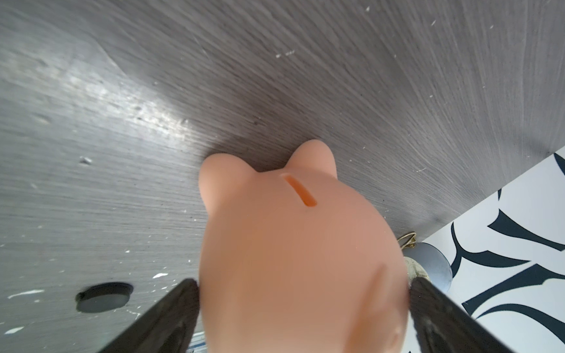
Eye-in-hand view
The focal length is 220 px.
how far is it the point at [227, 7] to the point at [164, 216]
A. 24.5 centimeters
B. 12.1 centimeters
B. 12.1 centimeters

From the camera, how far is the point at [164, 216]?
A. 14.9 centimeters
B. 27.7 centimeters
A. 14.9 centimeters

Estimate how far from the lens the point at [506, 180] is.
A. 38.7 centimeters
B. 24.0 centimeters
A. 38.7 centimeters

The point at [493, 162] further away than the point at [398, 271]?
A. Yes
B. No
A. Yes

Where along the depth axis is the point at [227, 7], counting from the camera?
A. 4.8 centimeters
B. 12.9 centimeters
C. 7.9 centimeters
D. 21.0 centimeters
C. 7.9 centimeters

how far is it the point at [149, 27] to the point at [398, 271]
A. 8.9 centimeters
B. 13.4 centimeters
B. 13.4 centimeters

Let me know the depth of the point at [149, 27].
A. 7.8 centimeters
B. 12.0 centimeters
A. 7.8 centimeters

